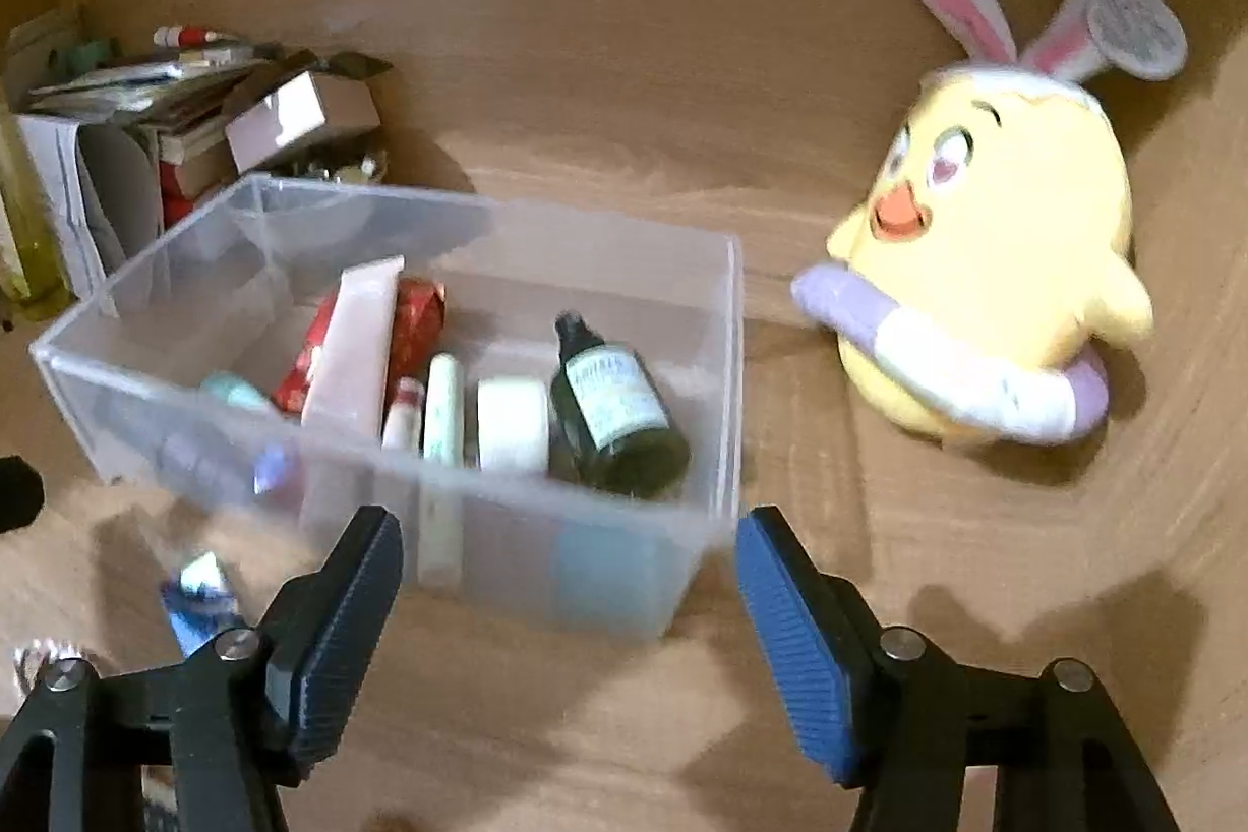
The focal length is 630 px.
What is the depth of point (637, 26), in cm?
31.5
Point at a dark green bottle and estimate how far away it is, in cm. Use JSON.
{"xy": [617, 428], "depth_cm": 21.6}
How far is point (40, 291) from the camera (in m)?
0.32
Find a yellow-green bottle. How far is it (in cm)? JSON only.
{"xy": [30, 263], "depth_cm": 30.6}
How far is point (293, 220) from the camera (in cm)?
30.9
